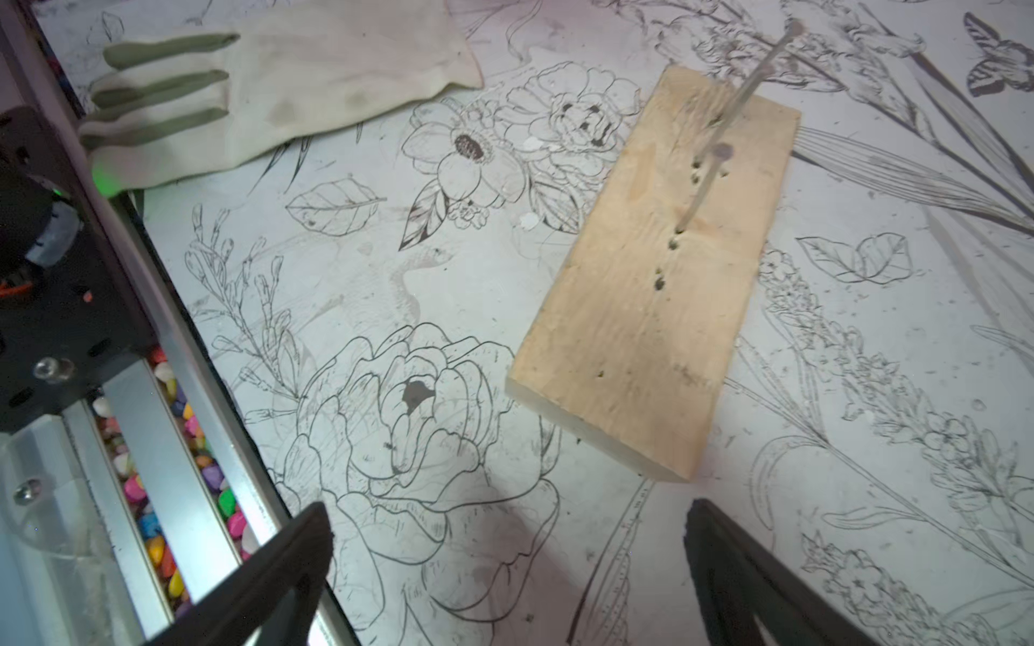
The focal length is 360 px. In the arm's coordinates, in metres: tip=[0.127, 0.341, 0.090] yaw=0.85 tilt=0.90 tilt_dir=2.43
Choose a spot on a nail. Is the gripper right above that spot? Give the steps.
Nail: pixel (702, 186)
Spot straight below the gripper: (512, 514)
Offset right in the image ≈ 0.095 m
Offset up in the image ≈ 0.138 m
Image right, in the arm's axes = (cos(yaw), sin(yaw)) = (cos(0.85), sin(0.85)) = (0.660, 0.751)
Image up, in the arm's axes = (-sin(yaw), cos(yaw)) = (-0.751, 0.660)
Move = offset right × image right + offset up × image up = 0.095 × (0.660, 0.751) + 0.138 × (-0.751, 0.660) = (-0.041, 0.162) m
Goal = tip + move = (0.127, 0.341) + (-0.041, 0.162) = (0.086, 0.503) m
Length of the move = √((-0.041)² + 0.162²) = 0.167 m
Lined up (within 0.02 m)? 0.167 ≥ 0.02, so no
